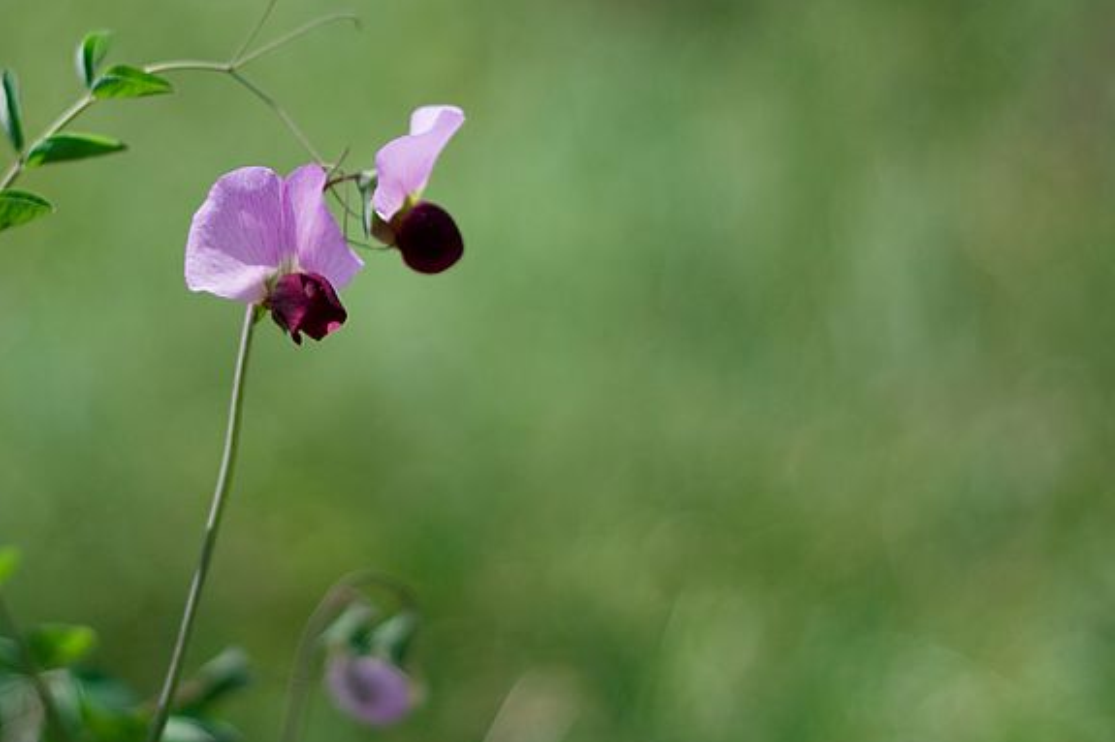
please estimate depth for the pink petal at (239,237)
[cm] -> It's roughly 35.3 cm from the lens.
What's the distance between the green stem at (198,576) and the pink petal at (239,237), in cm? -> ~4.3 cm
